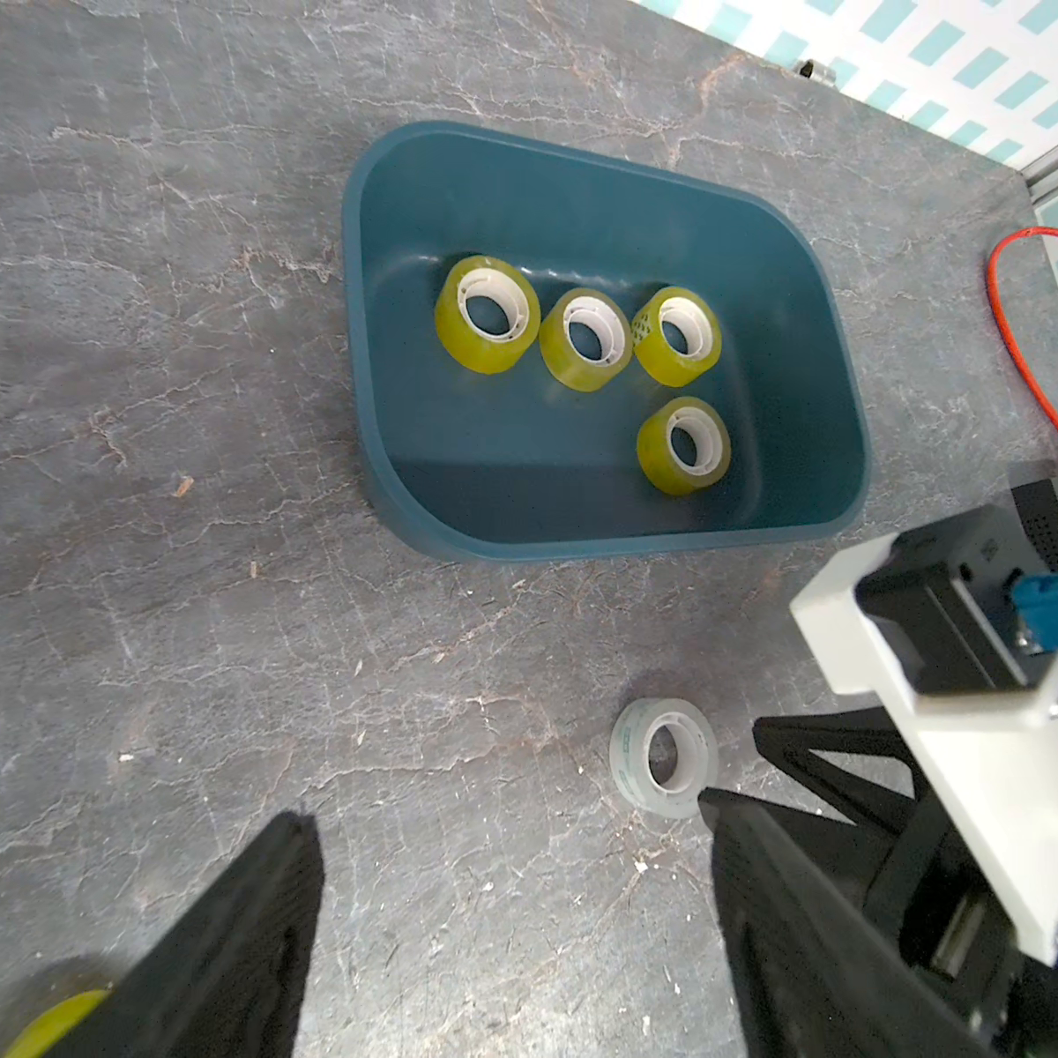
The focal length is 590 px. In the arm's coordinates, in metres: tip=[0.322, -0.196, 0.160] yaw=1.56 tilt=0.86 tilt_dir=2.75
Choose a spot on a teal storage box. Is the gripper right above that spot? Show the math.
Teal storage box: at (502, 472)
Where the gripper would land: (353, 772)
Offset right in the image ≈ 0.059 m
Offset up in the image ≈ 0.122 m
Image right, in the arm's axes = (cos(yaw), sin(yaw)) = (cos(1.56), sin(1.56)) = (0.011, 1.000)
Image up, in the arm's axes = (-sin(yaw), cos(yaw)) = (-1.000, 0.011)
Move = offset right × image right + offset up × image up = 0.059 × (0.011, 1.000) + 0.122 × (-1.000, 0.011) = (-0.121, 0.060) m
Goal = tip + move = (0.322, -0.196) + (-0.121, 0.060) = (0.201, -0.136) m
Length of the move = √((-0.121)² + 0.060²) = 0.135 m
Lined up (within 0.02 m)? 0.135 ≥ 0.02, so no
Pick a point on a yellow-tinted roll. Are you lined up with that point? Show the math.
Yellow-tinted roll: at (690, 416)
Where the gripper would land: (353, 772)
Offset right in the image ≈ 0.161 m
Offset up in the image ≈ 0.161 m
Image right, in the arm's axes = (cos(yaw), sin(yaw)) = (cos(1.56), sin(1.56)) = (0.011, 1.000)
Image up, in the arm's axes = (-sin(yaw), cos(yaw)) = (-1.000, 0.011)
Move = offset right × image right + offset up × image up = 0.161 × (0.011, 1.000) + 0.161 × (-1.000, 0.011) = (-0.159, 0.163) m
Goal = tip + move = (0.322, -0.196) + (-0.159, 0.163) = (0.163, -0.033) m
Length of the move = √((-0.159)² + 0.163²) = 0.228 m
Lined up (within 0.02 m)? 0.228 ≥ 0.02, so no
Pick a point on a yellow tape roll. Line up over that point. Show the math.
Yellow tape roll: at (584, 306)
Where the gripper would land: (353, 772)
Offset right in the image ≈ 0.099 m
Offset up in the image ≈ 0.207 m
Image right, in the arm's axes = (cos(yaw), sin(yaw)) = (cos(1.56), sin(1.56)) = (0.011, 1.000)
Image up, in the arm's axes = (-sin(yaw), cos(yaw)) = (-1.000, 0.011)
Move = offset right × image right + offset up × image up = 0.099 × (0.011, 1.000) + 0.207 × (-1.000, 0.011) = (-0.206, 0.101) m
Goal = tip + move = (0.322, -0.196) + (-0.206, 0.101) = (0.116, -0.095) m
Length of the move = √((-0.206)² + 0.101²) = 0.229 m
Lined up before moving (within 0.02 m)? 0.229 ≥ 0.02, so no
